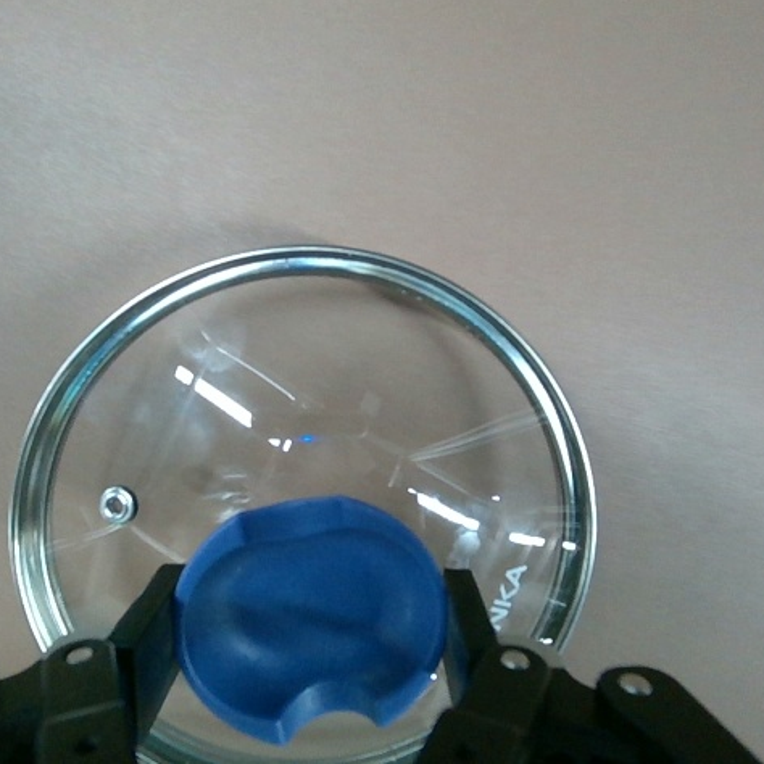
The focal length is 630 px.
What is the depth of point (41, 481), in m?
0.17
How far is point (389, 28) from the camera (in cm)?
20.7
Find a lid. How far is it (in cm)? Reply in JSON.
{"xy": [276, 376], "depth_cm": 21.0}
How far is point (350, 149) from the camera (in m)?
0.21
